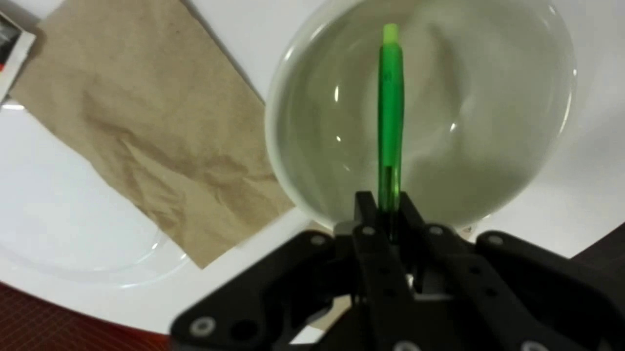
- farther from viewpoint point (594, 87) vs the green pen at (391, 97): point (594, 87)
